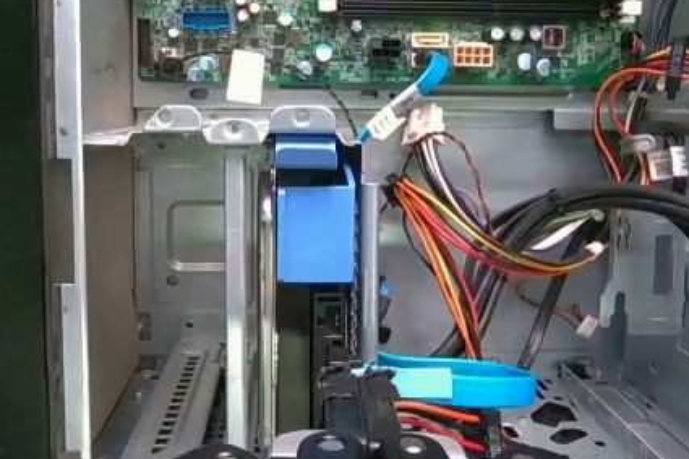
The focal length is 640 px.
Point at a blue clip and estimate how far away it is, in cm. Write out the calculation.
Position in the image: (445, 381)
Endpoints: (454, 405), (458, 358)
Apparent size = √((458 − 454)² + (405 − 358)²) = 47 px
Real size ≈ 1.4 cm
Depth = focal length × real size ÷ apparent size = 640 × 1.4 ÷ 47 = 19.1 cm
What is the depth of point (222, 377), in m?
0.293
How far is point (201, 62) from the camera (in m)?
0.306
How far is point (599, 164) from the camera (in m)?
0.330
